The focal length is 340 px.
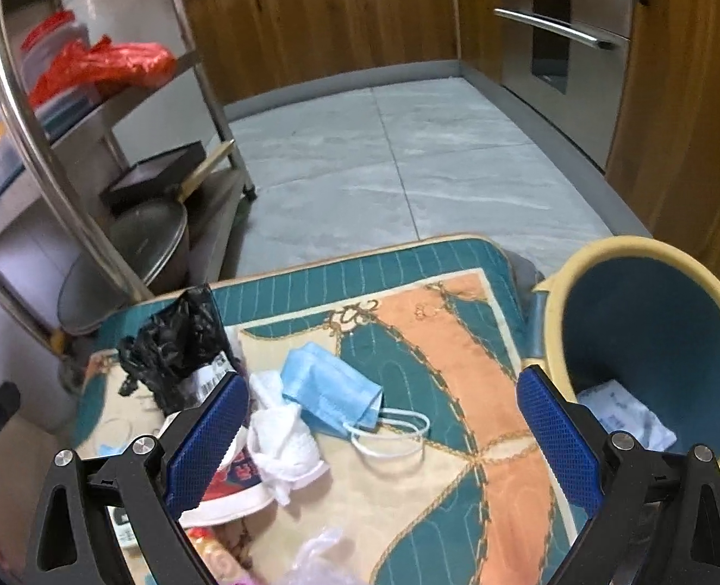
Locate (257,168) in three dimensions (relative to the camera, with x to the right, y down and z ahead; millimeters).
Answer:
(-342, -404, 1015)

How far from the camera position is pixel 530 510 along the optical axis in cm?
17.0

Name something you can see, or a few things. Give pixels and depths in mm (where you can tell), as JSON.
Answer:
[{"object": "steel shelf rack", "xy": [58, 149]}, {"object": "white packet", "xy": [626, 418], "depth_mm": 313}, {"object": "clear plastic wrapper", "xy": [324, 584]}, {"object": "black bag", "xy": [175, 345], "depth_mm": 216}, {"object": "white crumpled tissue", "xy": [283, 437], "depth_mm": 199}]

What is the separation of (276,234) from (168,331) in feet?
1.886

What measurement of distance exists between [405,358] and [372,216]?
0.529 m

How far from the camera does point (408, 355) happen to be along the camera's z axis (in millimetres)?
269

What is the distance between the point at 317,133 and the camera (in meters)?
1.099

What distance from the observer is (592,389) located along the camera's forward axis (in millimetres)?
367

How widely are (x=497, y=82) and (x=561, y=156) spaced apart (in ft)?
1.516

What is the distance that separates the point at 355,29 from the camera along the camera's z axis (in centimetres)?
111.5

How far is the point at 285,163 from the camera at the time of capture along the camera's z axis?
3.275 feet

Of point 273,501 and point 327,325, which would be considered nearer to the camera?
point 273,501

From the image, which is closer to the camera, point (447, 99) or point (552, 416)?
point (552, 416)

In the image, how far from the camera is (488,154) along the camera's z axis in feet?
2.758

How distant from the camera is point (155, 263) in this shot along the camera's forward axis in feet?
1.416

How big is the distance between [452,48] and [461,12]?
0.201m

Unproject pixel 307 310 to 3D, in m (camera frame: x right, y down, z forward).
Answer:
(-0.050, 0.017, 0.317)

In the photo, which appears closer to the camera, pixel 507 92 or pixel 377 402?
pixel 377 402
